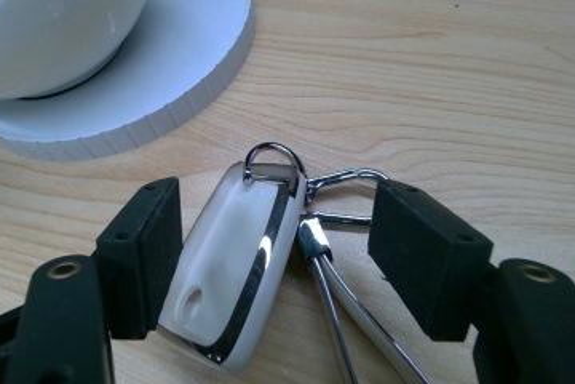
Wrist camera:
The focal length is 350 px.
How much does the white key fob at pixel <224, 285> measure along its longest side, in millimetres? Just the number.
65

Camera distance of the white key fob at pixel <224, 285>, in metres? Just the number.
0.108

